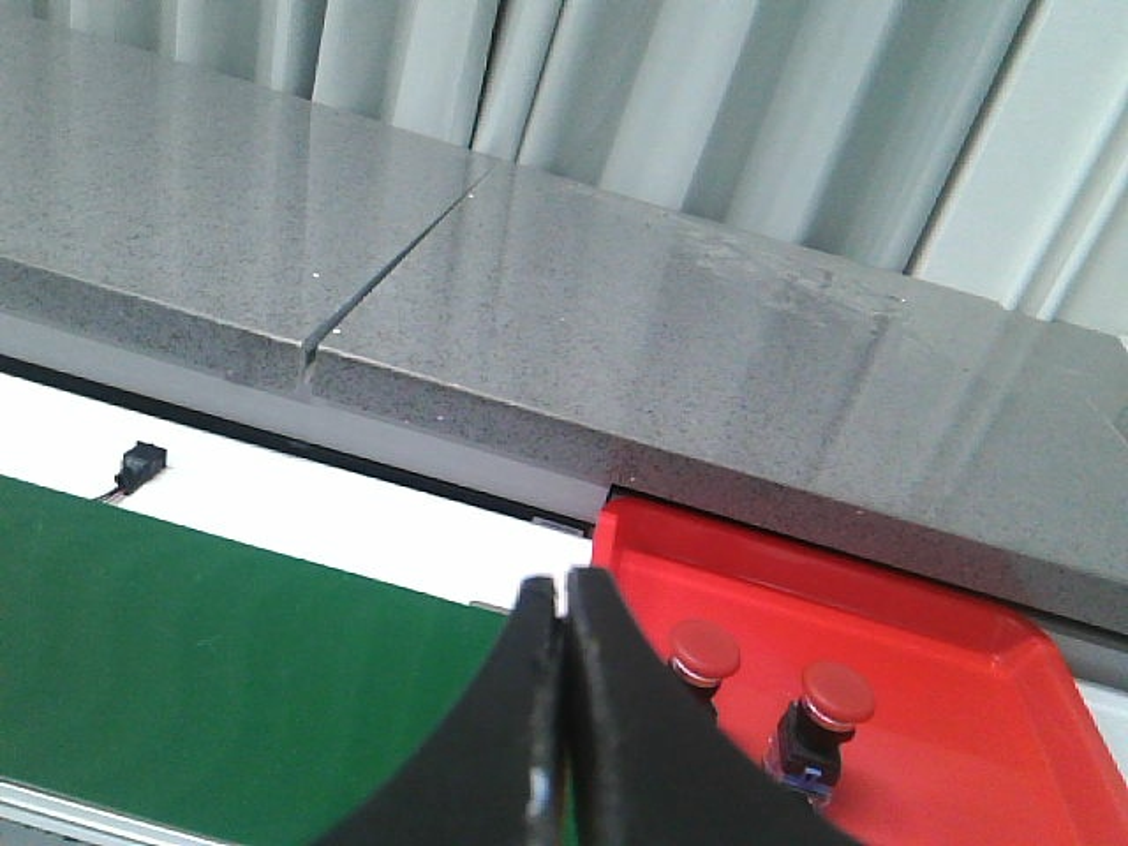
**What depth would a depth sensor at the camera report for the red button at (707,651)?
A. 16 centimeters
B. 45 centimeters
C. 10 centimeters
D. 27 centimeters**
B

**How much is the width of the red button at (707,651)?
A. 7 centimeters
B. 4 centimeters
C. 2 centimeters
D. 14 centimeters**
B

